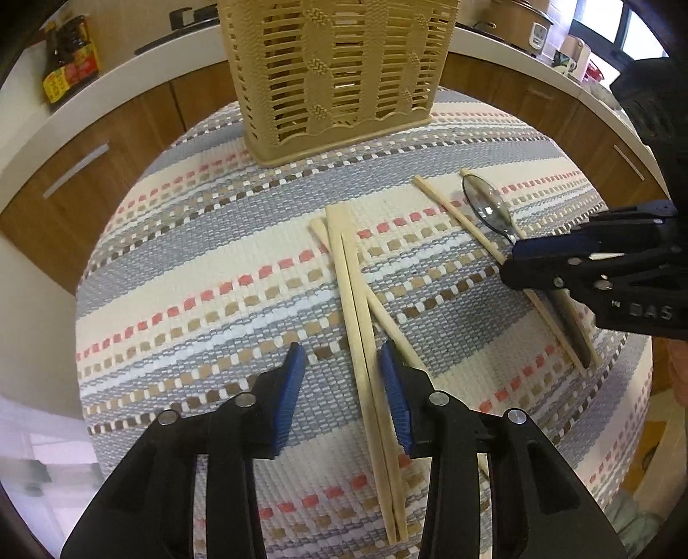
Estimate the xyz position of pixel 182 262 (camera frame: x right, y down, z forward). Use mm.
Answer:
(-106, -15, 151)

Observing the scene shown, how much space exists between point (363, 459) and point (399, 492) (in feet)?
0.09

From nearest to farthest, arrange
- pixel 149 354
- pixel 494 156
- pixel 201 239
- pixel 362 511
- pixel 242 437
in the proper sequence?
pixel 242 437
pixel 362 511
pixel 149 354
pixel 201 239
pixel 494 156

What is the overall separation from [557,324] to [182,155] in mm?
349

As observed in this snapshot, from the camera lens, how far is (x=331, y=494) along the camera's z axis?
9.9 cm

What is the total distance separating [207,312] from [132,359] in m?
0.06

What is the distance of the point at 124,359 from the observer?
0.12 m

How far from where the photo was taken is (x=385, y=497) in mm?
98

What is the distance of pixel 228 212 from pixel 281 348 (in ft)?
0.34

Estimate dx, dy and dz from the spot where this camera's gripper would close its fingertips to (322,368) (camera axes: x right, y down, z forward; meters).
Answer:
(-0.010, 0.007, -0.003)

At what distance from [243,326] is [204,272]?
4.6 centimetres

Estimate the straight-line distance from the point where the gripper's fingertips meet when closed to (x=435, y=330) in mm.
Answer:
52

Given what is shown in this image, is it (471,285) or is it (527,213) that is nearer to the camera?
(471,285)

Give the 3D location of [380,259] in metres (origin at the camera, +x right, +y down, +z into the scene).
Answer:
(0.022, -0.015, 0.156)

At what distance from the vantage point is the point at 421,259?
0.514 ft

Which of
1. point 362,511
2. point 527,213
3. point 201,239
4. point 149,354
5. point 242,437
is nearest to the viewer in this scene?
point 242,437

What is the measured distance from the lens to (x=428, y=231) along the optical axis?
165mm

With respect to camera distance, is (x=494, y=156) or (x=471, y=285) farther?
(x=494, y=156)

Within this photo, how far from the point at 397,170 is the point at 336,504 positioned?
0.23 metres

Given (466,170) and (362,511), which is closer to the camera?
(362,511)

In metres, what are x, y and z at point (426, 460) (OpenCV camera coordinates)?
(0.042, 0.089, 0.108)

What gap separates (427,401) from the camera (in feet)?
0.25

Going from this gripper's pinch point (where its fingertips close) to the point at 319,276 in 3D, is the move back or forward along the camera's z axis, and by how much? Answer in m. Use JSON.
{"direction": "forward", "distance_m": 0.019}

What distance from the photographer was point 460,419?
6.7 cm

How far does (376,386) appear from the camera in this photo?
122 millimetres

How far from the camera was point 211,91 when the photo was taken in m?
0.23

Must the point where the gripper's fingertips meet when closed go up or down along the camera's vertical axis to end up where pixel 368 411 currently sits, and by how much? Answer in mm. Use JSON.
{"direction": "down", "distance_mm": 26}
